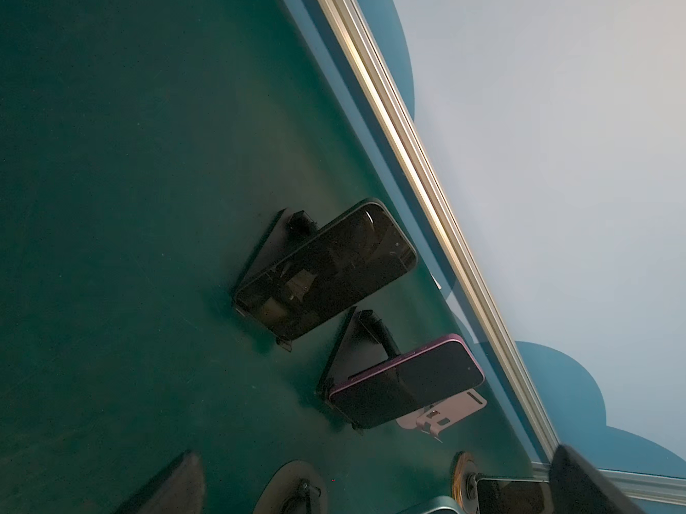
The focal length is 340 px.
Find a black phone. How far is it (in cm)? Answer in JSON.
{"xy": [358, 253], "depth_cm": 26.7}
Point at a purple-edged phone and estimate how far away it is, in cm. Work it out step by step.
Pixel: (430, 374)
Edges: (341, 411), (473, 355)
Size in the image = √((473 − 341)² + (411 − 355)²) = 143 px
Physical size ≈ 14.4 cm
Distance from the camera = focal length × physical size / size in the image = 340 × 14.4 / 143 = 34.2 cm
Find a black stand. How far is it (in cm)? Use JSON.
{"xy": [293, 228], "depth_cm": 36.4}
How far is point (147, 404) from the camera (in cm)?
24.1
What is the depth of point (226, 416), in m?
0.281
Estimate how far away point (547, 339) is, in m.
0.601
